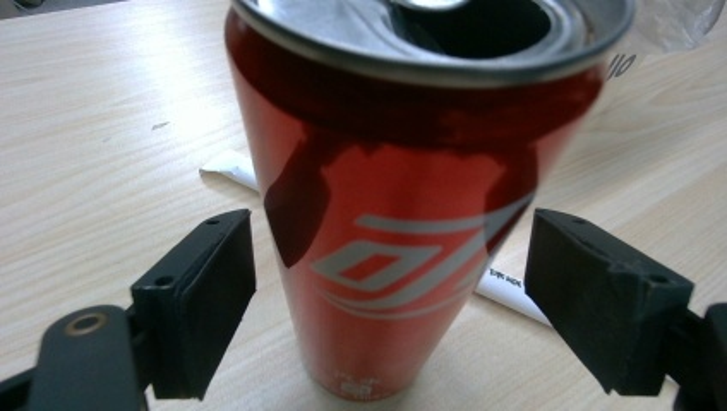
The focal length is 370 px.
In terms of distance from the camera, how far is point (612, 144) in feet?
0.86

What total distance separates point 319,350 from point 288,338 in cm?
5.2

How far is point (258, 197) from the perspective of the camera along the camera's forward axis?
0.706ft

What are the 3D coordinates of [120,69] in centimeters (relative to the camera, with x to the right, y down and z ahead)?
(-18.7, -10.6, 28.5)

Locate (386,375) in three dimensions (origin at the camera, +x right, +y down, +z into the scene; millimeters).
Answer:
(8, 57, 125)

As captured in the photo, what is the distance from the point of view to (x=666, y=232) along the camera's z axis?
21.5cm

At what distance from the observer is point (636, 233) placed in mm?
213

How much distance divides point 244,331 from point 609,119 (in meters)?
0.29

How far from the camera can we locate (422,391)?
15.6cm

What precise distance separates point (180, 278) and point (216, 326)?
16 millimetres

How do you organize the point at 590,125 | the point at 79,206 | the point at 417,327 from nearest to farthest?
the point at 417,327 → the point at 79,206 → the point at 590,125

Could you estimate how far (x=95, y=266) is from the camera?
0.601 feet

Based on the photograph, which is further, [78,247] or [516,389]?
[78,247]

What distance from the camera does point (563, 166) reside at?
0.24 metres

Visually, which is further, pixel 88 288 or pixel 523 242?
pixel 523 242

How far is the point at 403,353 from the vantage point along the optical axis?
0.11 meters

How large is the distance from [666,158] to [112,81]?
0.40 meters
